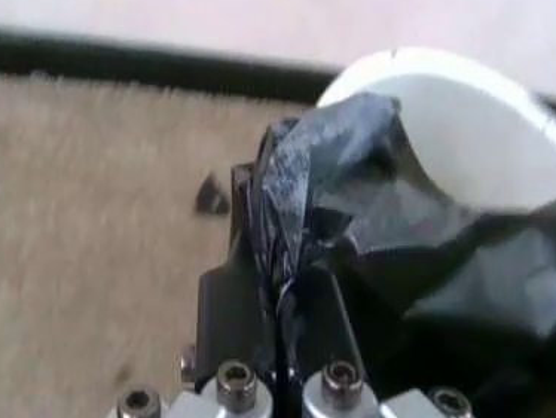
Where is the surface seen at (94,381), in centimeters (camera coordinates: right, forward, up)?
(-18.0, 45.0, -12.7)

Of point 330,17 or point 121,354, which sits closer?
point 121,354

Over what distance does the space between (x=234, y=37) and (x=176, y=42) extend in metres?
0.07

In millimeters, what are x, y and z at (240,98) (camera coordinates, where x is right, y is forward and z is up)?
(-54, 686, 116)

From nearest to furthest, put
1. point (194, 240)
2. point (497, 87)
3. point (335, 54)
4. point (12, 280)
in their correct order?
point (497, 87), point (12, 280), point (194, 240), point (335, 54)

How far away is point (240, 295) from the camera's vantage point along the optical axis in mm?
112

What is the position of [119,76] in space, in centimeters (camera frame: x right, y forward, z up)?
(-20.7, 61.9, 13.0)

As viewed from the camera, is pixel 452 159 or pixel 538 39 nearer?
pixel 452 159

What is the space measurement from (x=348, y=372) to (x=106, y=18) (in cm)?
56.0

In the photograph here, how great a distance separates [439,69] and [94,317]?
14.28 inches

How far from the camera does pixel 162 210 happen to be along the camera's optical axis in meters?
0.57

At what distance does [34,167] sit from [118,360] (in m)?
0.21

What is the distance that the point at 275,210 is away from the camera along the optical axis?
0.12m

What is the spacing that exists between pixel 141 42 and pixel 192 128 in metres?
0.10

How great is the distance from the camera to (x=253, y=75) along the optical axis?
26.40 inches

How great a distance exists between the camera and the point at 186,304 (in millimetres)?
527

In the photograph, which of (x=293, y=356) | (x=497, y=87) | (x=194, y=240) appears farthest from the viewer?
(x=194, y=240)

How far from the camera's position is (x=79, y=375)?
0.45 metres

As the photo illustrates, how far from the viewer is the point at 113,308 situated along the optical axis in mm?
492

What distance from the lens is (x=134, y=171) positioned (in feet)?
1.90

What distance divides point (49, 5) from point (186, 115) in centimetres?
19.5

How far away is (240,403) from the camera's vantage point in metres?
0.09

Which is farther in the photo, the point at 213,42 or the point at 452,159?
the point at 213,42
